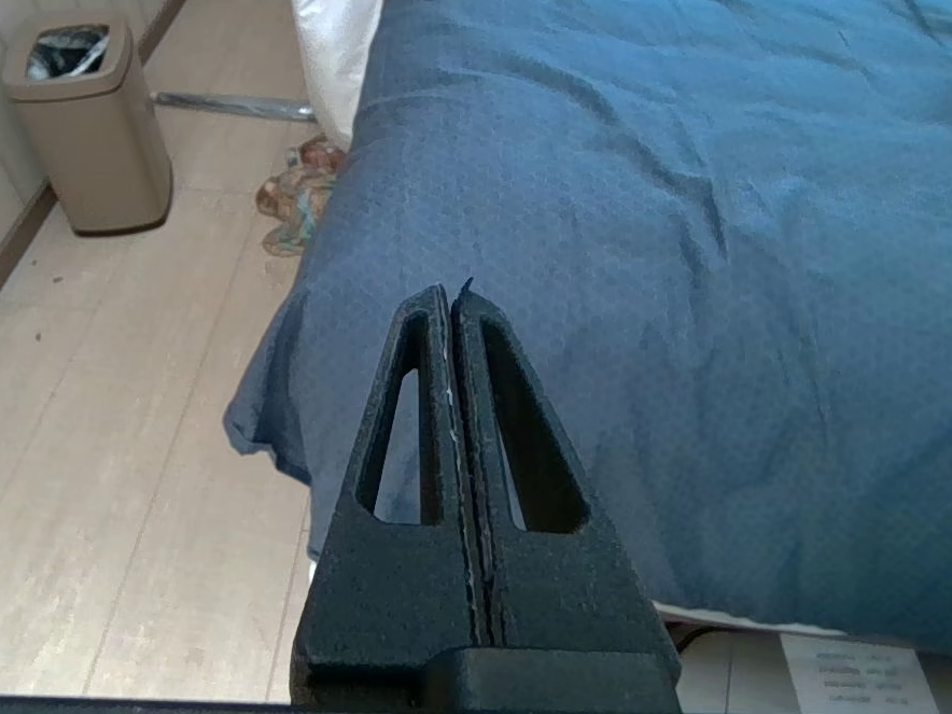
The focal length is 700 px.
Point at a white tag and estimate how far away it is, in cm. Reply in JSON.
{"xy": [856, 677], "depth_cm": 55.2}
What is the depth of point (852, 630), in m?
0.478
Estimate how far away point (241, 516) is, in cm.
95.8
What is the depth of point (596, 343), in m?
0.364
